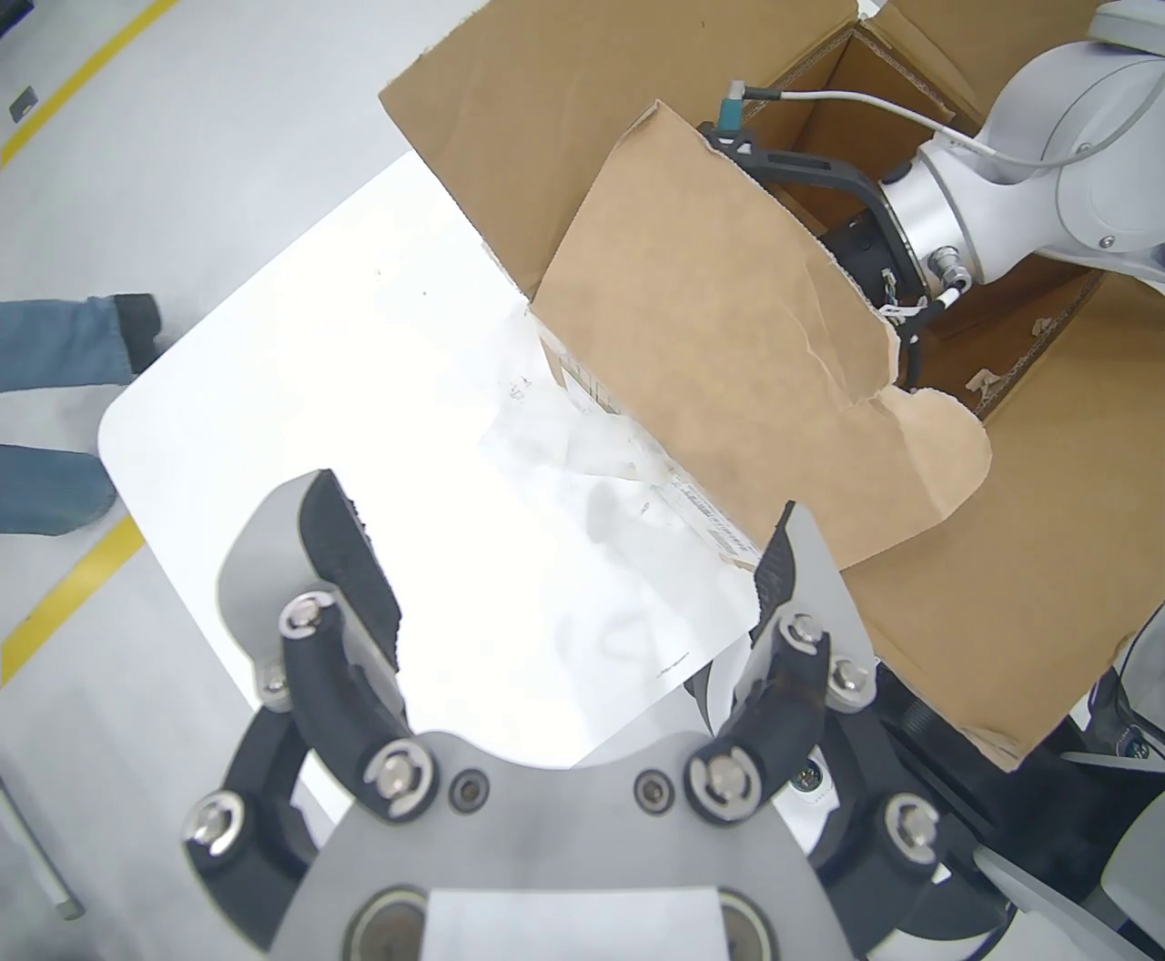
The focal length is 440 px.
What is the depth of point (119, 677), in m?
1.067
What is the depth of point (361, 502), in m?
0.432
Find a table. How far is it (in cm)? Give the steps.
Position in the image: (364, 365)
Edge pixels: (228, 300), (595, 748)
Span in pixels = √((595 − 228)² + (748 − 300)²) = 579 px
True span ≈ 59.9 cm
Distance = focal length × true span ÷ span in pixels = 440 × 59.9 ÷ 579 = 45.5 cm
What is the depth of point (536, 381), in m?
0.427
